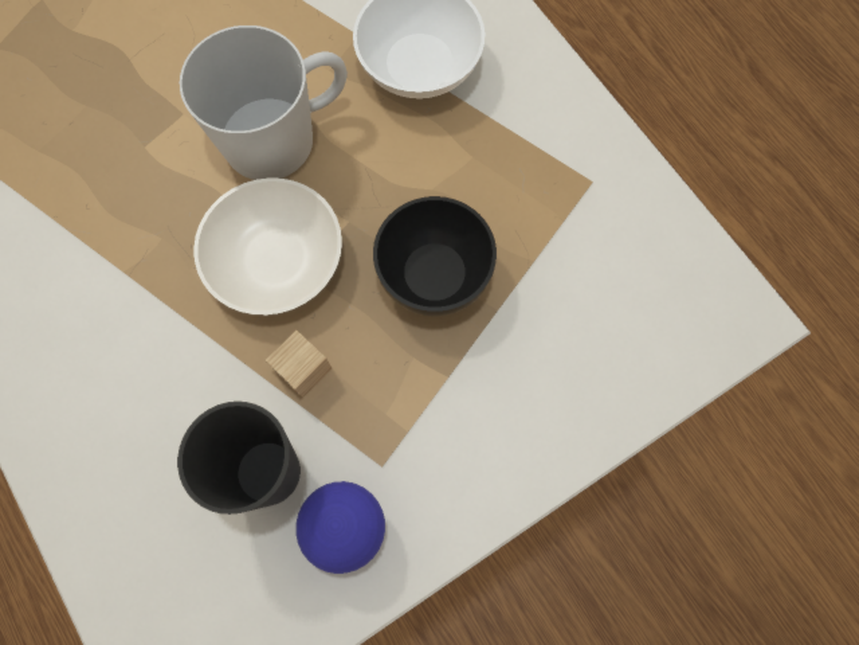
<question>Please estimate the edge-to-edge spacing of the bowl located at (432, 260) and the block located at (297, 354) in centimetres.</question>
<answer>approximately 6.5 centimeters</answer>
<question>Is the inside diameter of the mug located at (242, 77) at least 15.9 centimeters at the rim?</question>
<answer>no</answer>
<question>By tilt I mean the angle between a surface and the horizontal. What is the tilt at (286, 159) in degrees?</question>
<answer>approximately 84 degrees</answer>
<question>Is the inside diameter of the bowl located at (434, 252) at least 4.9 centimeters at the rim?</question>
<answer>yes</answer>
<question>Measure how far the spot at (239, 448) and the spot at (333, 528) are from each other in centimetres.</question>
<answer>approximately 10.2 centimeters</answer>
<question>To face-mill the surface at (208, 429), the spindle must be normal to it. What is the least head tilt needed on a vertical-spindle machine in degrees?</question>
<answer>approximately 84 degrees</answer>
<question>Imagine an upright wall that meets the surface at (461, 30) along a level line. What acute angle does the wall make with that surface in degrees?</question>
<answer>approximately 37 degrees</answer>
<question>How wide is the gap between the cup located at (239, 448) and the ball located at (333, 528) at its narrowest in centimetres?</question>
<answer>approximately 1.3 centimeters</answer>
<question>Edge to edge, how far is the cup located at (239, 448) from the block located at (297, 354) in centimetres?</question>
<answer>approximately 3.2 centimeters</answer>
